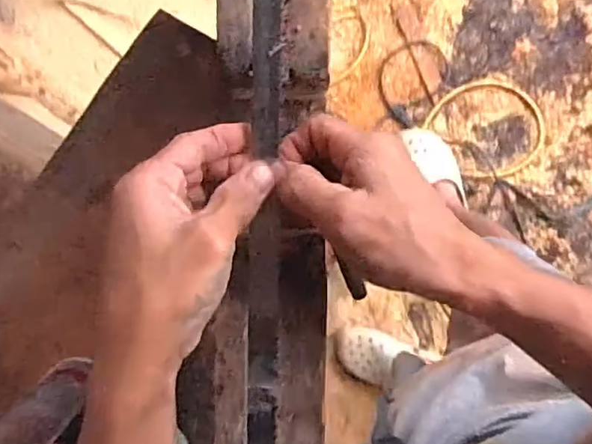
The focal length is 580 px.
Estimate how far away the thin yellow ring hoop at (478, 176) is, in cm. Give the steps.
Opposite edges: (454, 87), (528, 169)
True span ≈ 25.7 cm
Span in pixels = √((528 − 454)² + (169 − 87)²) = 110 px
Distance = focal length × true span ÷ span in pixels = 580 × 25.7 ÷ 110 = 135.5 cm
